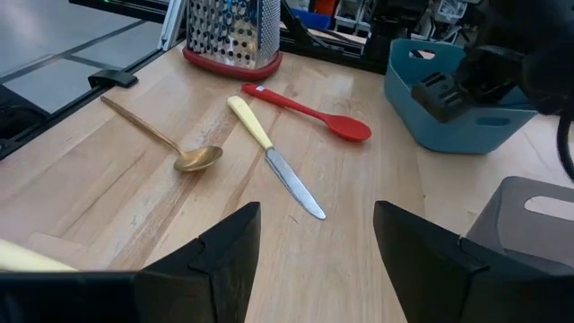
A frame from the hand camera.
1. The surface at (x=498, y=245) is how far from the camera?
217mm
2. Estimate how far the surface at (x=196, y=126) lies from the surface at (x=498, y=245) in the physical scene.
322mm
3. what depth is the surface at (x=235, y=196) at
286mm
4. So how far is the surface at (x=291, y=74) from the surface at (x=360, y=206)?
285mm
5. Depth of the surface at (x=196, y=126) from the viewer?
357mm
6. The surface at (x=291, y=74) is how far from the camera?
495mm
